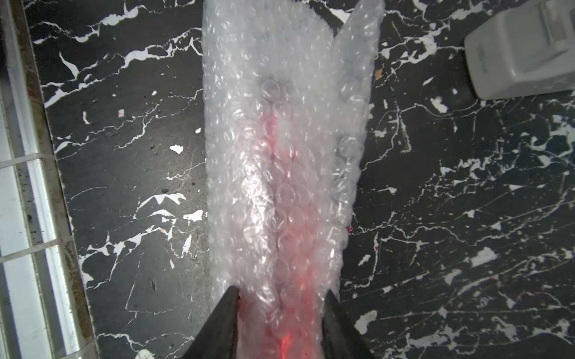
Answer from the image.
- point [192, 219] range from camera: 14.7 centimeters
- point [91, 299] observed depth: 14.1 centimeters
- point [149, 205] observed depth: 14.6 centimeters
